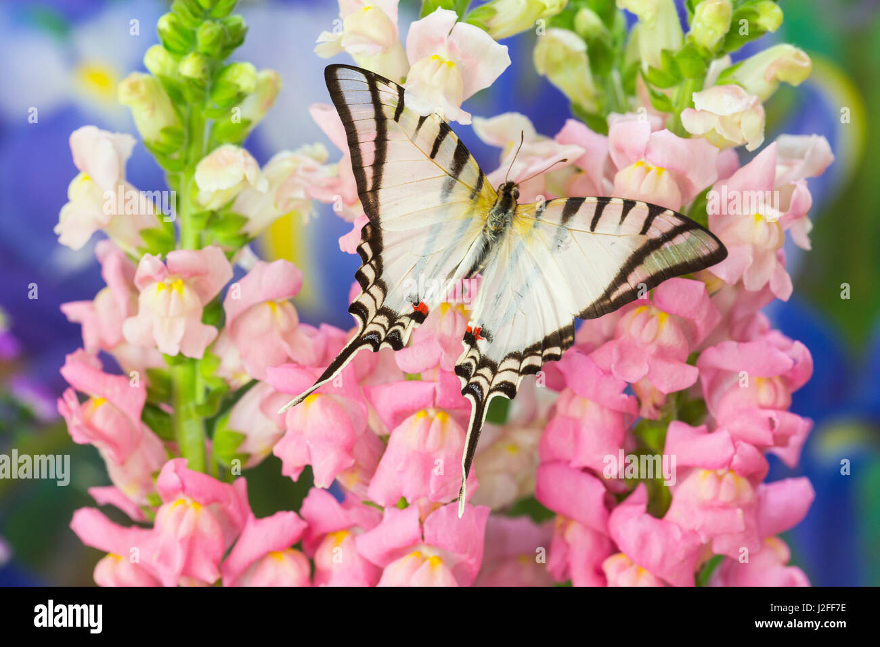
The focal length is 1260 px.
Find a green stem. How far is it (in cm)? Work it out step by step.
Position in the image: (190, 366)
Opposite edges: (190, 467), (195, 105)
Apparent size = sqrt((195 - 190)^2 + (467 - 105)^2) = 362 px
Real size: about 7.2 cm
Depth = focal length * real size / apparent size = 1260 * 7.2 / 362 = 25.1 cm
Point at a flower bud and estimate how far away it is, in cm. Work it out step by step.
Position in the image: (566, 66)
Opposite edges: (546, 31), (594, 112)
Apparent size = sqrt((594 - 546)^2 + (112 - 31)^2) = 94 px
Real size: about 2.0 cm
Depth = focal length * real size / apparent size = 1260 * 2.0 / 94 = 26.8 cm
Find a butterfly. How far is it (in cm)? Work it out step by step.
Position in the image: (489, 245)
Opposite edges: (359, 192), (623, 304)
Apparent size = sqrt((623 - 359)^2 + (304 - 192)^2) = 287 px
Real size: about 5.2 cm
Depth = focal length * real size / apparent size = 1260 * 5.2 / 287 = 22.8 cm
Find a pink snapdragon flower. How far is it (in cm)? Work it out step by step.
Position in the image: (111, 424)
Opposite edges: (70, 354), (148, 500)
Apparent size = sqrt((148 - 70)^2 + (500 - 354)^2) = 166 px
Real size: about 3.2 cm
Depth = focal length * real size / apparent size = 1260 * 3.2 / 166 = 24.3 cm
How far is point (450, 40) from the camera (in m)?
0.228
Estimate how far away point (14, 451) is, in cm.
31.1
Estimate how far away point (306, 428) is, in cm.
23.6
